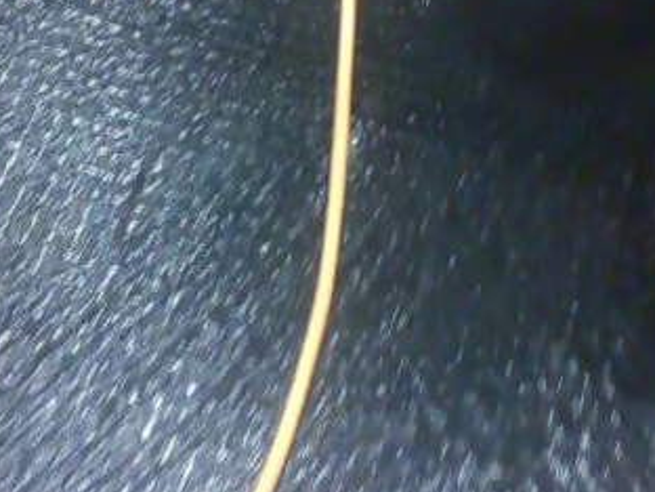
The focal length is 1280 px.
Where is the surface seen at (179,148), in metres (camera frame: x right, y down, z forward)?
(-0.058, -0.038, 0.498)

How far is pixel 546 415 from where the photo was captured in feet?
1.517

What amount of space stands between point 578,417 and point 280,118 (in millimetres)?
162

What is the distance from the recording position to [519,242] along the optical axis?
0.492 m

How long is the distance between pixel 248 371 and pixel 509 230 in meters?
0.115

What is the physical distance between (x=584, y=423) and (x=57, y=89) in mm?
238

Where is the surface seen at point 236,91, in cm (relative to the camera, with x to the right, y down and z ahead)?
(-3.7, -6.2, 51.1)

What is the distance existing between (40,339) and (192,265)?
6.1cm

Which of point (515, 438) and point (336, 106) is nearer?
point (515, 438)

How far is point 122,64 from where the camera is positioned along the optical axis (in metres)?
0.510

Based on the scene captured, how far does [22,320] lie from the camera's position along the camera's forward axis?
1.523 feet

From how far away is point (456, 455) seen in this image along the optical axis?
455 millimetres

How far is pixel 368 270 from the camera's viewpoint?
48.3cm

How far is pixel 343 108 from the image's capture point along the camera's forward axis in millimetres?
512

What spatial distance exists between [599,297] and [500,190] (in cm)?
5.6

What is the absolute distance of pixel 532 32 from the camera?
0.536 meters

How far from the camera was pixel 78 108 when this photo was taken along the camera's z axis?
0.501 meters

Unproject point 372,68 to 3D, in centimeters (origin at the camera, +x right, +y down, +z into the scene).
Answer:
(1.9, -7.3, 52.1)

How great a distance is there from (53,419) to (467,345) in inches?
5.92

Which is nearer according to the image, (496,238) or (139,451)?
(139,451)
